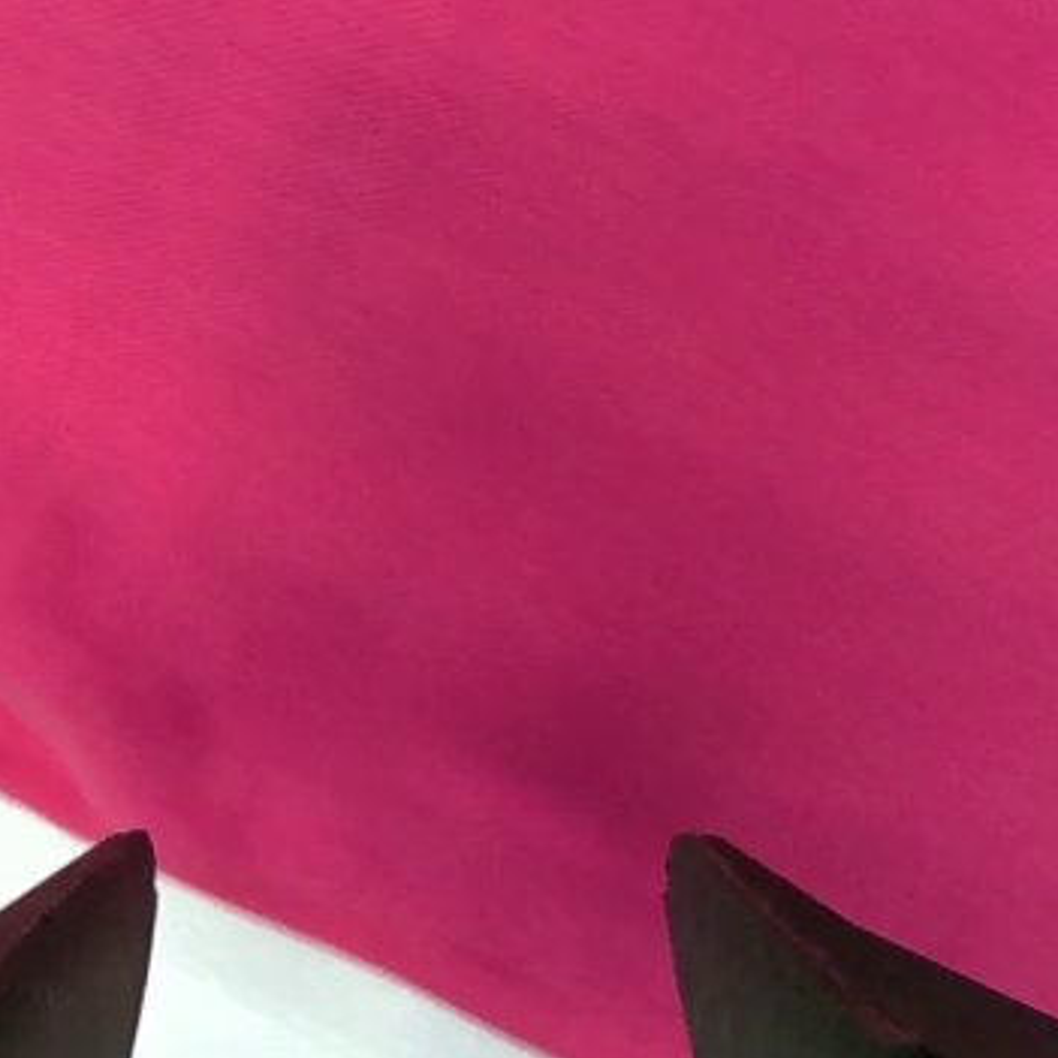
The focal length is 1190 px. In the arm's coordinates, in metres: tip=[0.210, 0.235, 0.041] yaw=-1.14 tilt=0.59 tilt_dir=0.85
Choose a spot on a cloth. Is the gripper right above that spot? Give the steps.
Cloth: at (417, 432)
Where the gripper would land: (482, 741)
Error right in the image ≈ -0.010 m
Error up in the image ≈ 0.050 m
Image right, in the arm's axes = (cos(yaw), sin(yaw)) = (cos(-1.14), sin(-1.14)) = (0.418, -0.909)
Image up, in the arm's axes = (-sin(yaw), cos(yaw)) = (0.909, 0.418)
Move = error right · image right + error up · image up = -0.010 · (0.418, -0.909) + 0.050 · (0.909, 0.418) = (0.041, 0.030) m
Target = tip + move = (0.210, 0.235) + (0.041, 0.030) = (0.251, 0.265) m
Distance to move = √(0.041² + 0.030²) = 0.051 m
Lined up (within 0.02 m)? 0.051 ≥ 0.02, so no
